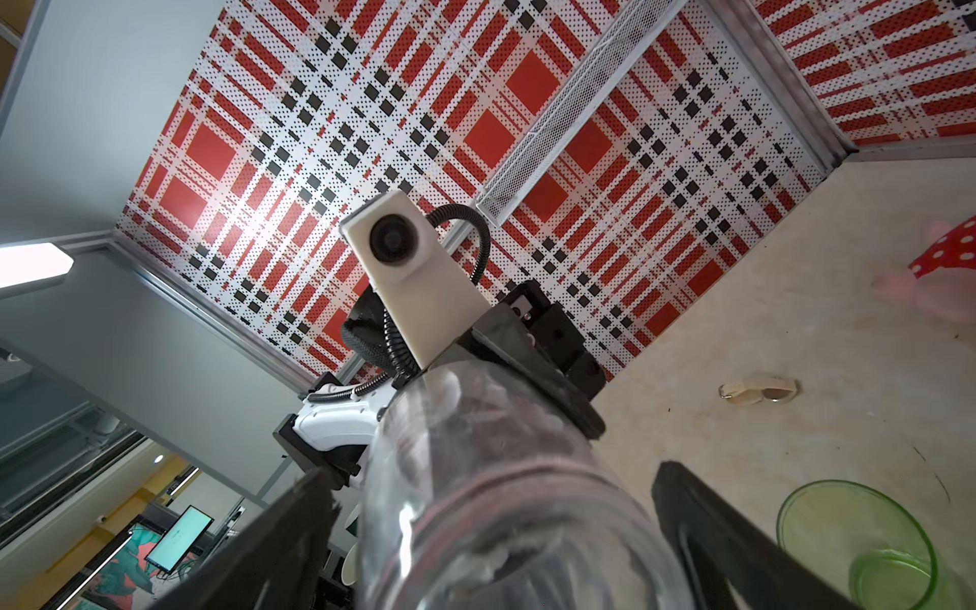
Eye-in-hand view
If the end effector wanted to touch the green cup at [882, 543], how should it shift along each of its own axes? right 33.1 centimetres, down 21.7 centimetres, forward 10.5 centimetres
